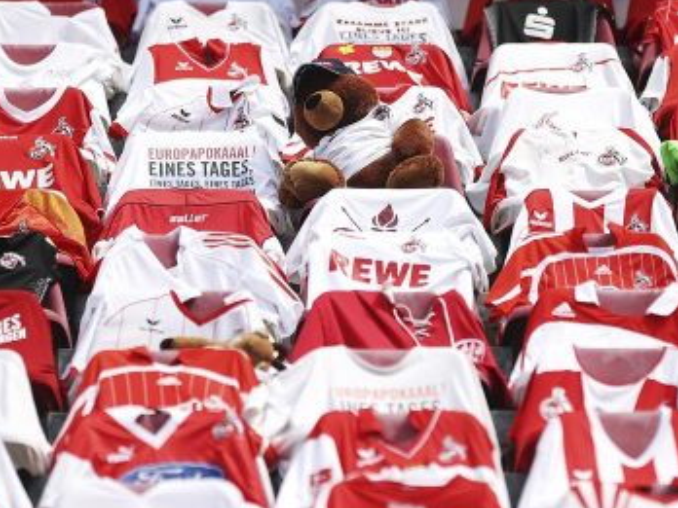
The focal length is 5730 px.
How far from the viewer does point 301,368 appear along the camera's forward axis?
56.8 feet

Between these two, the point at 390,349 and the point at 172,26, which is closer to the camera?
the point at 390,349

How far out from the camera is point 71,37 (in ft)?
76.2

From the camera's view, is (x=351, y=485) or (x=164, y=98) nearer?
(x=351, y=485)

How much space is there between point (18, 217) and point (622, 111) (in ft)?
9.55

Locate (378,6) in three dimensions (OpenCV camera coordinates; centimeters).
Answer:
(17, -102, 2372)

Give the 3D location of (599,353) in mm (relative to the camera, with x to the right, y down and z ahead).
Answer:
(803, 307, 17680)

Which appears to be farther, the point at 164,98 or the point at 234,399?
the point at 164,98

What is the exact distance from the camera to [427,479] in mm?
16199

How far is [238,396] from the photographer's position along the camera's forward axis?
17.0 meters

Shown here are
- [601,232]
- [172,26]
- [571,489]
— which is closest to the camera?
[571,489]

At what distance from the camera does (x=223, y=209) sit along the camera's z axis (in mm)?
19614

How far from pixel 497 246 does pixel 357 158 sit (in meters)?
0.61

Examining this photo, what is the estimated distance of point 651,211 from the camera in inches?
778

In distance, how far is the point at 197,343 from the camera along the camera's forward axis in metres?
17.6

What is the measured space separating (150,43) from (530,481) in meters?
6.77

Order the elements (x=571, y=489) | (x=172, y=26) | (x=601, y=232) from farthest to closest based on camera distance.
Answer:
1. (x=172, y=26)
2. (x=601, y=232)
3. (x=571, y=489)

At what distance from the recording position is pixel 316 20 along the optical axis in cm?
2344

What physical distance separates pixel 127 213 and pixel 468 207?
1.17 metres

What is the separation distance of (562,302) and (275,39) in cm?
534

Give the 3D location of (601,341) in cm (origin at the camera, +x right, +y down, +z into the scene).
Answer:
(82, 27, 1787)

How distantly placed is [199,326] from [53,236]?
145 cm

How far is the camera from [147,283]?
1869 centimetres
